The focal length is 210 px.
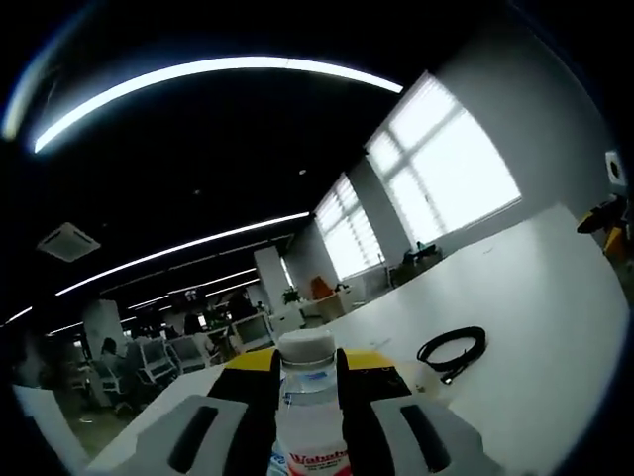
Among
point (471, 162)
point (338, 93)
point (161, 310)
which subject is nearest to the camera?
point (471, 162)

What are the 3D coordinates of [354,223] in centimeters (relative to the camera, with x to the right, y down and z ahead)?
(87.6, -59.5, 450.0)

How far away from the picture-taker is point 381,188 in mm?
3463

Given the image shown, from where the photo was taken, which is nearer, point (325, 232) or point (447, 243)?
point (447, 243)

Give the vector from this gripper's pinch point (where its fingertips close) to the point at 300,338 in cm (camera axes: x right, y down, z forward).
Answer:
(-0.5, -0.1, -1.2)

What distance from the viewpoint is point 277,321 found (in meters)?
3.383

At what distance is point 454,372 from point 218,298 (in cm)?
549.1

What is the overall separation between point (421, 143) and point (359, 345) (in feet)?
9.634

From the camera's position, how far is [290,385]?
0.319 feet

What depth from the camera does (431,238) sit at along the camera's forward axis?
2.774 m

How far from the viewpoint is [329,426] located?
225 mm

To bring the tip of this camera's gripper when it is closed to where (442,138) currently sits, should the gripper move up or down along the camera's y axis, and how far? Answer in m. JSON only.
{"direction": "up", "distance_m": 1.514}

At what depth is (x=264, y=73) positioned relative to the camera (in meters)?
1.701

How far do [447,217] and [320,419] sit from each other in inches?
114.74

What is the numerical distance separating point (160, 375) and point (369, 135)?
17.810ft

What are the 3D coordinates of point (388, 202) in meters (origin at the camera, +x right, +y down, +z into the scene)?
(1.294, -0.832, 3.401)

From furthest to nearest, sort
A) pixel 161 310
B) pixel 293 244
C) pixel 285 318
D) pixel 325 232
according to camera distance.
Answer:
pixel 293 244
pixel 325 232
pixel 161 310
pixel 285 318

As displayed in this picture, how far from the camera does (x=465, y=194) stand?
6.697ft

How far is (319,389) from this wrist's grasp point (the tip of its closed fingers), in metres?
0.038

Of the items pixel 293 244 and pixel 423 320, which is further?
pixel 293 244

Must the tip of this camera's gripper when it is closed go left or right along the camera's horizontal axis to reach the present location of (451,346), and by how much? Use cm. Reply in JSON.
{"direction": "right", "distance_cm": 25.8}

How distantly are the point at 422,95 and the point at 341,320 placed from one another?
3.046 metres

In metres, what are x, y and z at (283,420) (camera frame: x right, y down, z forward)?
(-0.052, 0.294, 0.271)

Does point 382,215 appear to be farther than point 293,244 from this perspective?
No

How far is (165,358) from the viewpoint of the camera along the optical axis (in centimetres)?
252.1

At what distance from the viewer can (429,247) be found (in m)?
2.575

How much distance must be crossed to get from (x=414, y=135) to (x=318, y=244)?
3.968m
